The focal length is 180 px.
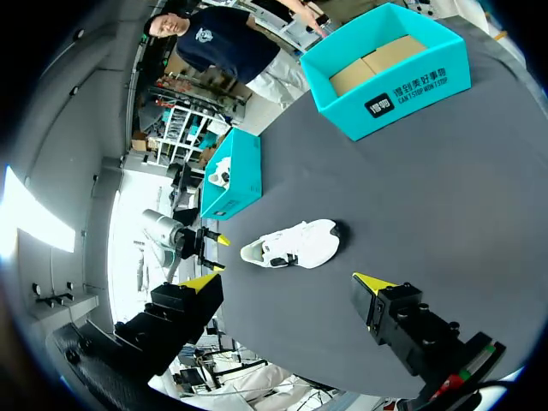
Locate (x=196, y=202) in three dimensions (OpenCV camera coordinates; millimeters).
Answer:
(-860, -79, 1547)

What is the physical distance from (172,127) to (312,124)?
375.1 cm

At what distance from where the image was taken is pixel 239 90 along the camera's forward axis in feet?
11.846

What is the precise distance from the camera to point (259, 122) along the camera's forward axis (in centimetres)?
257.1

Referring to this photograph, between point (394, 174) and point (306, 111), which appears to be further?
point (306, 111)

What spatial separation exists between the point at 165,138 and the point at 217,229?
11.806 ft

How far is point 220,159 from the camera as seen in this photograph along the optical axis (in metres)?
0.876

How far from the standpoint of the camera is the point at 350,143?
1.360 ft

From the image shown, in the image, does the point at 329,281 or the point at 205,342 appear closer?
the point at 329,281

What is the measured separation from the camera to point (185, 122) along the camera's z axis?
2874 millimetres

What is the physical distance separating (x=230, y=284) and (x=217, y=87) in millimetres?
3771

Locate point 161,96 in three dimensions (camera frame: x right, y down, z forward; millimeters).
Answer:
(-2207, -2005, 2079)

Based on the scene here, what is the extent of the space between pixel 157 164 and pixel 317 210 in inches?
207.26

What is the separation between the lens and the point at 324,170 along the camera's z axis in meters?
0.468

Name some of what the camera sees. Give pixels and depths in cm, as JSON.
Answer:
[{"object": "sneaker", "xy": [221, 172], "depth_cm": 81.7}]

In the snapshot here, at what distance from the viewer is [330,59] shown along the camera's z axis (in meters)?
0.406

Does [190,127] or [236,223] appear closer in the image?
[236,223]

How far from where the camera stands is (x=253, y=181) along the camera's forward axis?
679mm
